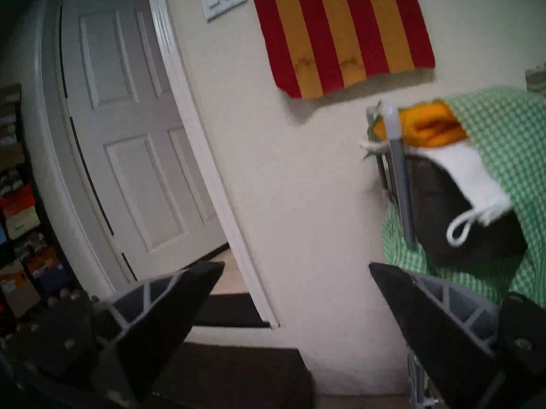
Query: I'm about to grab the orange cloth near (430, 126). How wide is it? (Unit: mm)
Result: 47 mm.
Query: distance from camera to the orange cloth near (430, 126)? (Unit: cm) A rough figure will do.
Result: 19 cm.
